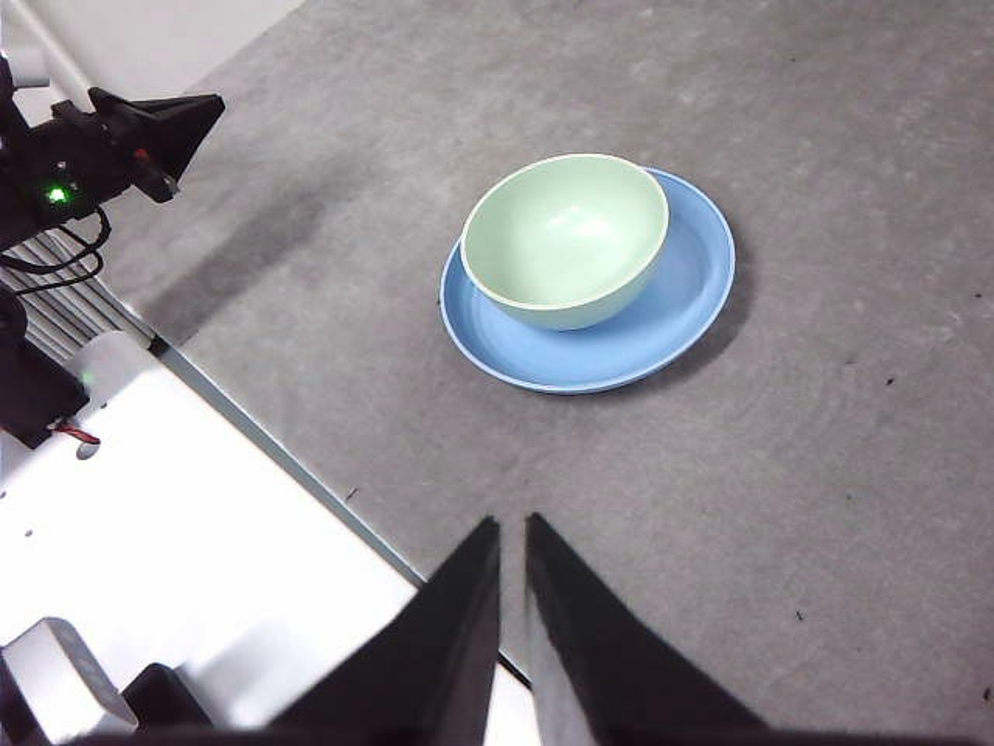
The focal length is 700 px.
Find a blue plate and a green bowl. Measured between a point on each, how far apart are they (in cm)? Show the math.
Blue plate: pixel (606, 356), depth ≈ 44.7 cm
Green bowl: pixel (564, 240), depth ≈ 50.2 cm
Gap across the image ≈ 8.8 cm
Depth gap = 50.2 - 44.7 = 5.5 cm
Total distance = √(gap across the image² + depth gap²) = √(8.8² + 5.5²) = 10.4 cm
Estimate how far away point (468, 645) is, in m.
0.084
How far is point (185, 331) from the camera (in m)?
0.567
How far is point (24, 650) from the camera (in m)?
0.321
